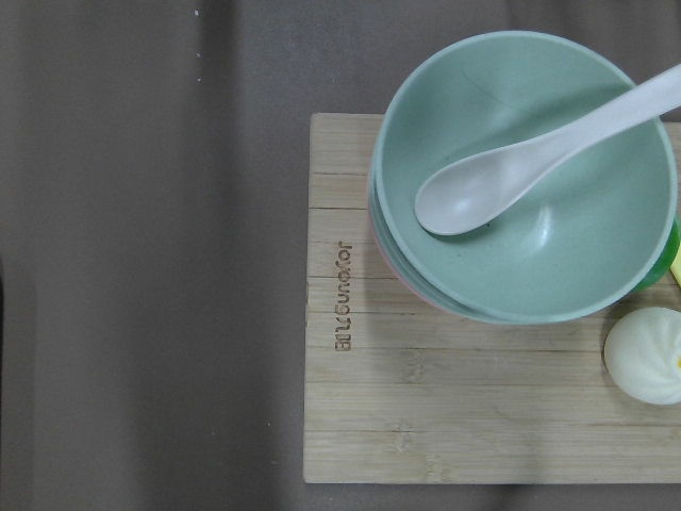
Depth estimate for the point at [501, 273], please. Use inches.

10.3 in

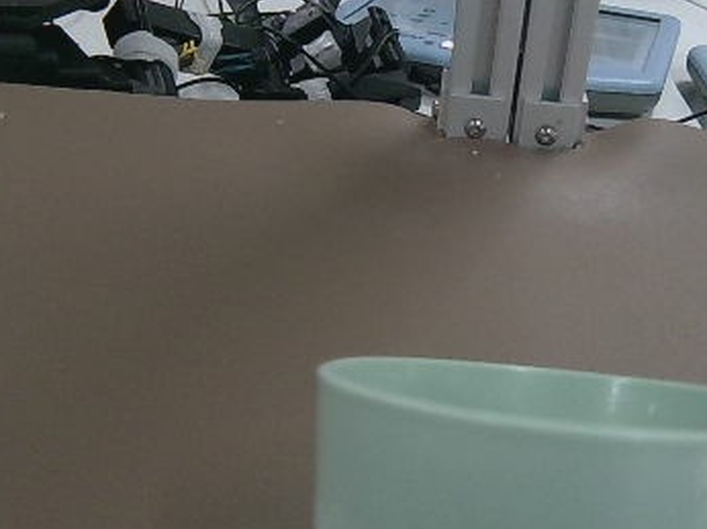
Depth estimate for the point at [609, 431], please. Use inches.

4.4 in

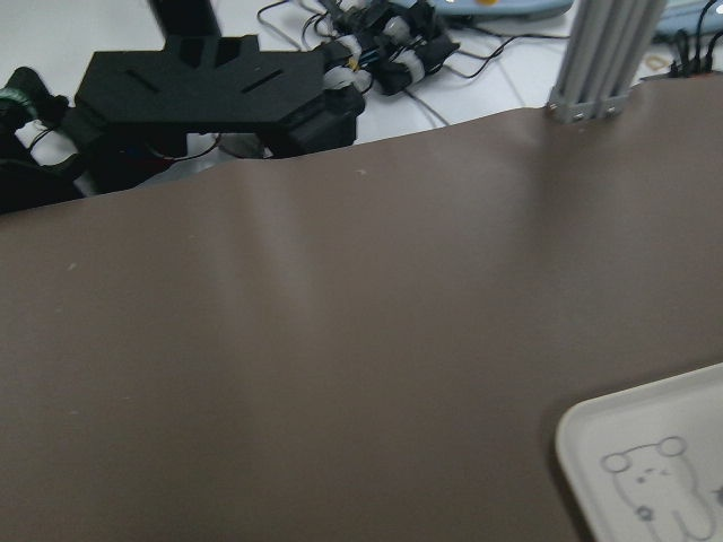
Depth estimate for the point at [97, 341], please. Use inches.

16.6 in

